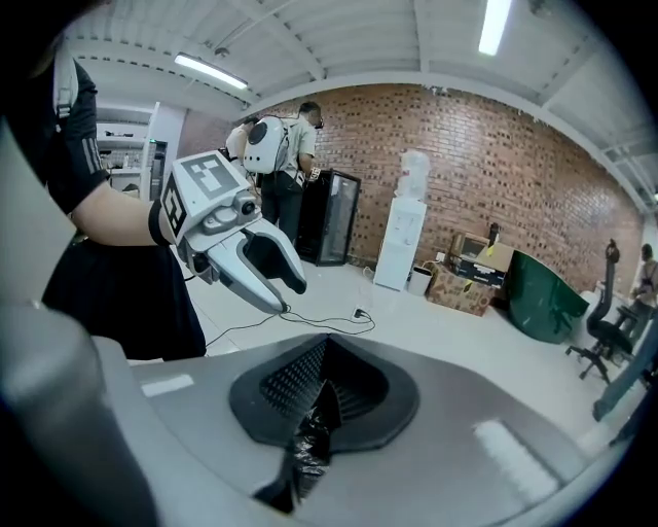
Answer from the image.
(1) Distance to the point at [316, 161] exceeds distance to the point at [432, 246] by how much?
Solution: Approximately 37.2 cm.
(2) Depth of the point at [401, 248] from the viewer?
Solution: Approximately 133.6 cm.
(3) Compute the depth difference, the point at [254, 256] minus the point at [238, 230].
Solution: Approximately 3.7 cm.
